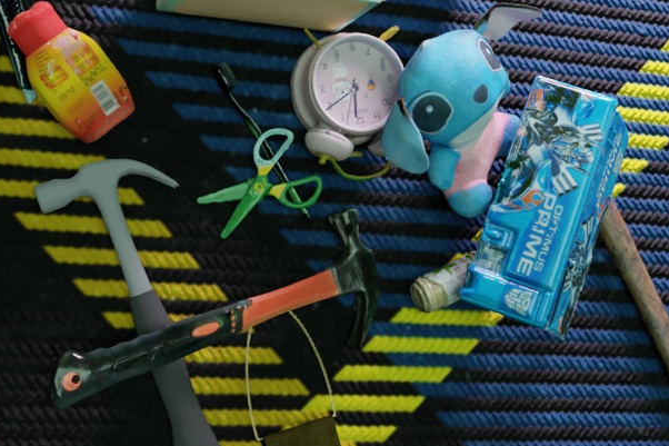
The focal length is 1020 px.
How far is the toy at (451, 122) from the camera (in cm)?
103.4
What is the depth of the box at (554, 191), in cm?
106.1
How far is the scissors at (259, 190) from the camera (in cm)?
101.5
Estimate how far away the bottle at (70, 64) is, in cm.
95.7
